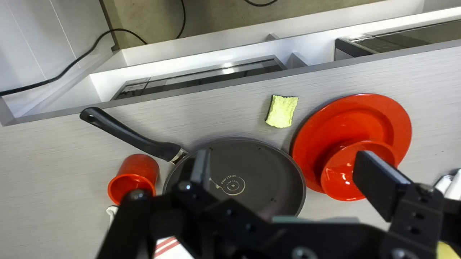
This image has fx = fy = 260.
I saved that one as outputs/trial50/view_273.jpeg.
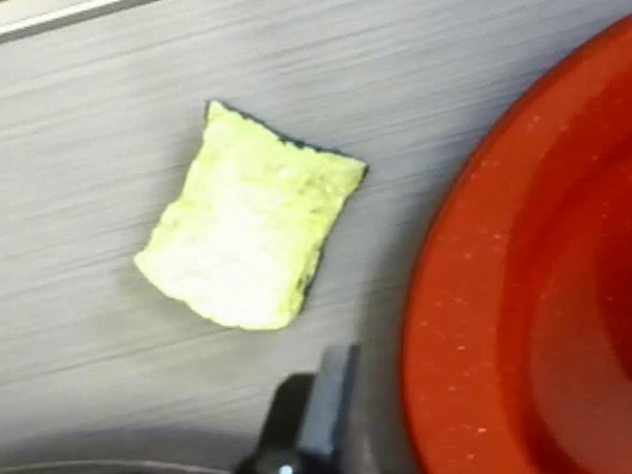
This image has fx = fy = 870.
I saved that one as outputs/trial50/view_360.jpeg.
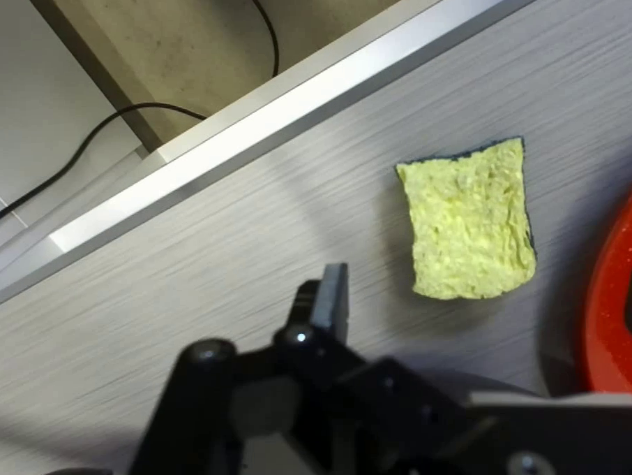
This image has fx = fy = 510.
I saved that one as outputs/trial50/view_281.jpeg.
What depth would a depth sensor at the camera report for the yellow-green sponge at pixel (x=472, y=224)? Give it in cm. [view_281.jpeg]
About 21.6 cm.
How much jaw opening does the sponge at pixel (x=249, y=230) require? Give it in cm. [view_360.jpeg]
About 4.9 cm.
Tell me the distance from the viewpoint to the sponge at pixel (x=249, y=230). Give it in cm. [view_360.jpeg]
About 28.6 cm.
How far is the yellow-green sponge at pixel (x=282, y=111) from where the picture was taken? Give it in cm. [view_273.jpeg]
About 53.0 cm.
